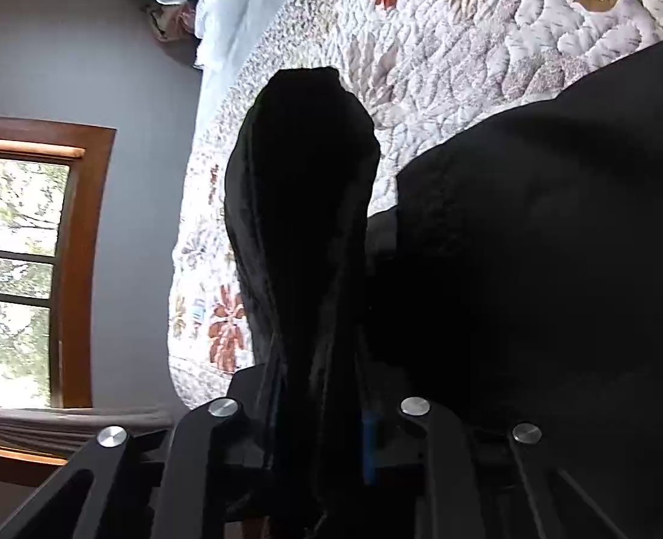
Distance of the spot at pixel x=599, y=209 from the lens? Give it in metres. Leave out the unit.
0.087
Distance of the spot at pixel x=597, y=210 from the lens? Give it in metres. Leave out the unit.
0.087
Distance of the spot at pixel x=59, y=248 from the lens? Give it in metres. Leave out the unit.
1.405
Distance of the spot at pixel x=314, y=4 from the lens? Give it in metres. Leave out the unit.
0.451
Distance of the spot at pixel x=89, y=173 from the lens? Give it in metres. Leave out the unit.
1.468
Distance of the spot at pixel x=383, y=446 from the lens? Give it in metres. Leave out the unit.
0.070
